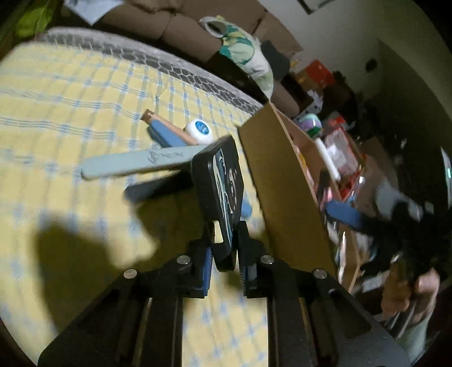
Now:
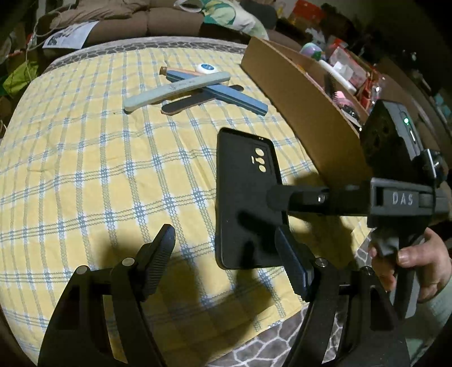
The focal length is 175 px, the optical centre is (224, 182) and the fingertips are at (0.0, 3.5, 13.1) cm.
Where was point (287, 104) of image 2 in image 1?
[274, 203]
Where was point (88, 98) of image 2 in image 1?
[43, 124]
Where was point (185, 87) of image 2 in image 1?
[168, 162]
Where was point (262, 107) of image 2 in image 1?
[246, 209]
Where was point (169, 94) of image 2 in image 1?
[143, 169]
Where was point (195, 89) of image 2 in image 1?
[178, 165]
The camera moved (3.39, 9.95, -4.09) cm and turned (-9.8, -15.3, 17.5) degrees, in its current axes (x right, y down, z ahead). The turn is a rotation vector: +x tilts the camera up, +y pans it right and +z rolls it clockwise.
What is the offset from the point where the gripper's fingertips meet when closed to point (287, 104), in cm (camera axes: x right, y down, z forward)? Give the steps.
Match in image 1: (274, 203)
Lens distortion: too large to triangulate
Depth ~ 26.4 cm
Right of the camera ~ 10.8 cm
Down from the camera ~ -13.5 cm
From the fingertips = (right, down, depth) - fingertips = (10.8, -13.5, 26.4) - (0.0, 3.5, 13.1) = (10.8, -17.0, 13.3) cm
If I closed now, would that point be between the fingertips? no
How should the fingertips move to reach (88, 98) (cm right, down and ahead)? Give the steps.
Match in image 1: (43, 124)
Lens distortion: too large to triangulate
Depth ~ 17.5 cm
Right of the camera ~ -20.0 cm
Down from the camera ~ -12.4 cm
From the fingertips = (right, down, depth) - fingertips = (-20.0, -12.4, 17.5) - (0.0, 3.5, 13.1) = (-20.0, -15.9, 4.4) cm
If I closed now, would that point be between the fingertips? no
